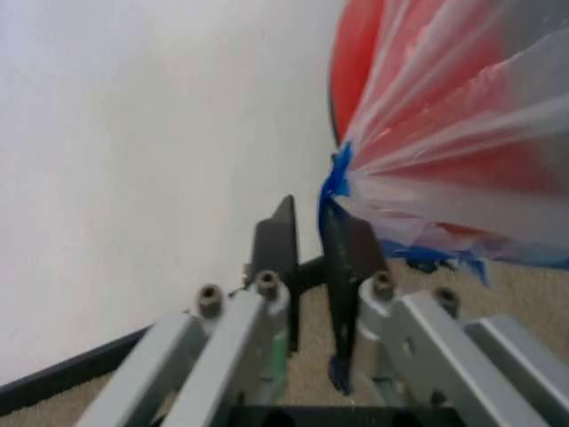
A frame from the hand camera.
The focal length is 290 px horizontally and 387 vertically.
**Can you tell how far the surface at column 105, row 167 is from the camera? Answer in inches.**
15.1in

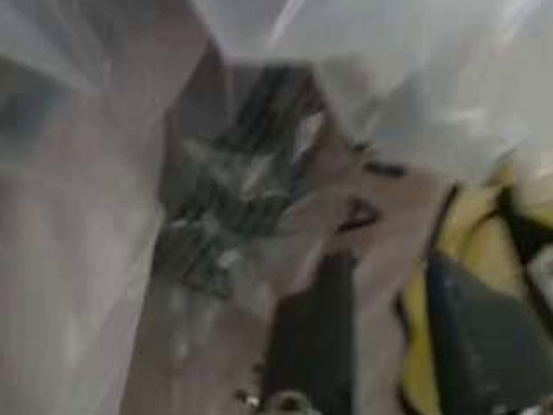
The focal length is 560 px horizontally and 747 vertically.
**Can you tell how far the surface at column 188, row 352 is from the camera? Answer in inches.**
21.0in

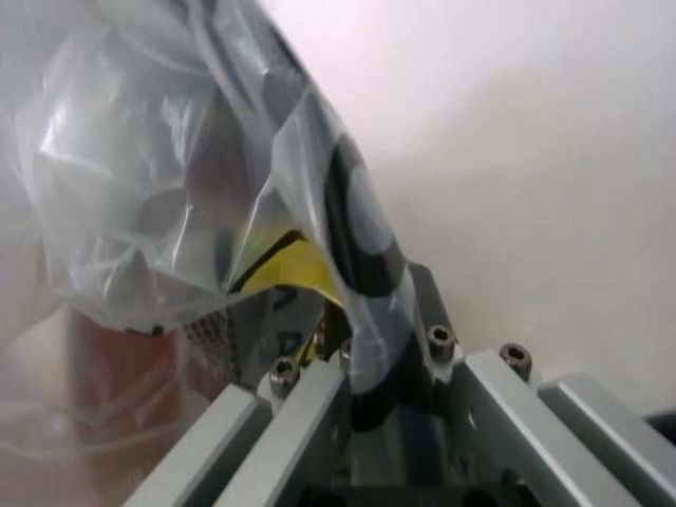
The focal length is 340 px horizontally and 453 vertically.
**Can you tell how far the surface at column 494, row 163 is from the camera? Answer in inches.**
13.2in

